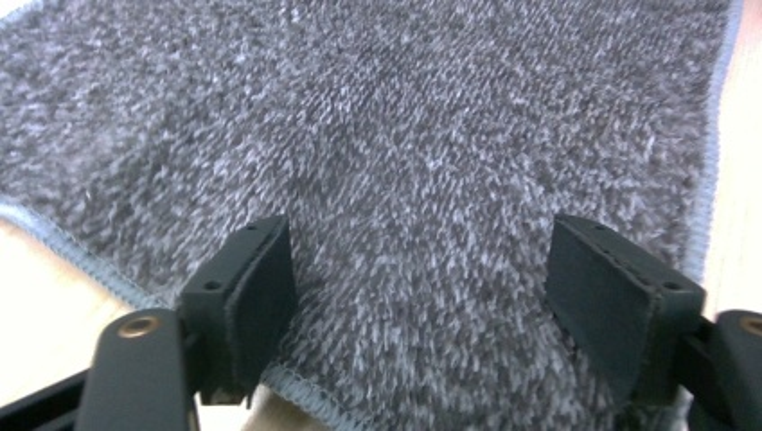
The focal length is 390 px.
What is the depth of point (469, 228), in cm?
10.1
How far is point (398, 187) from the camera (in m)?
0.11
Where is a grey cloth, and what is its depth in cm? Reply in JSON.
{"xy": [416, 123], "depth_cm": 12.6}
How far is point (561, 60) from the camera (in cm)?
15.0
